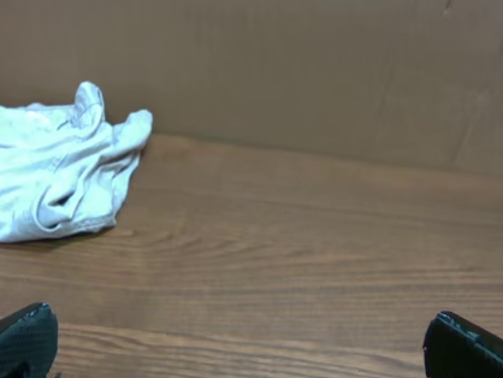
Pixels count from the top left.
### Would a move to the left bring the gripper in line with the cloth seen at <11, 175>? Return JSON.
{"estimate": true}

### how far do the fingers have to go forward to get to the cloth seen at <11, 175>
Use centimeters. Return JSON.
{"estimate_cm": 27.2}

